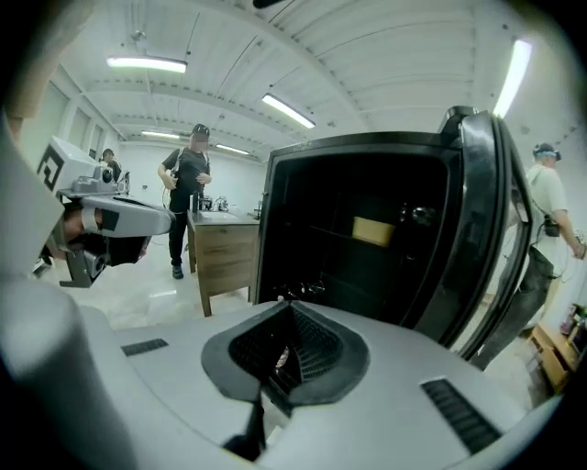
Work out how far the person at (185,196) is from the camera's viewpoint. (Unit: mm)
1159 mm

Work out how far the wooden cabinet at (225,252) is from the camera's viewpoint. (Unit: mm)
899 mm

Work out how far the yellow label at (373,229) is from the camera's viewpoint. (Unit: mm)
302 mm

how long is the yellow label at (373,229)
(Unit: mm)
93 mm

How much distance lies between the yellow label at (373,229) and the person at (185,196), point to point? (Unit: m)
1.598 m

